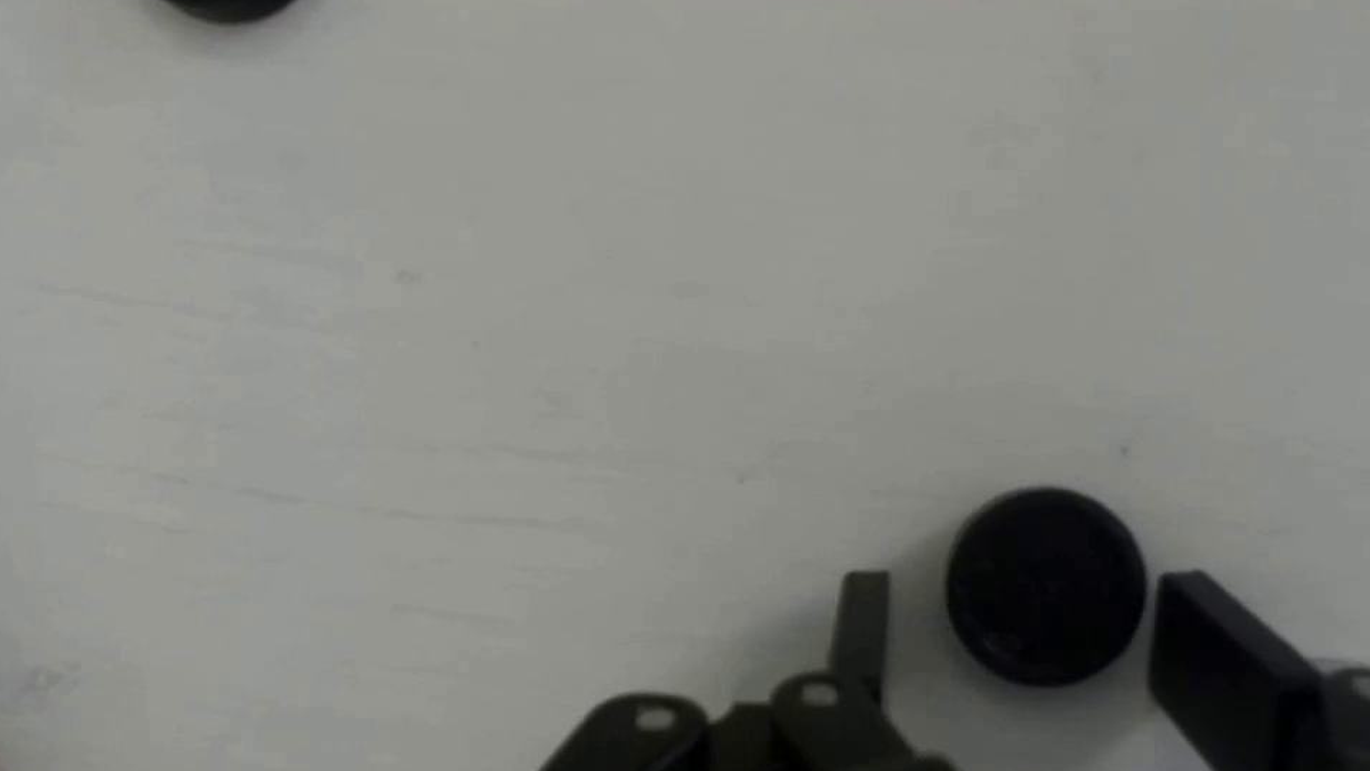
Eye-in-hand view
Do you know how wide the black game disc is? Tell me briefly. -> Best guess: 3.2 cm.
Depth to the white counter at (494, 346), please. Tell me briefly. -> 16.8 cm or so.
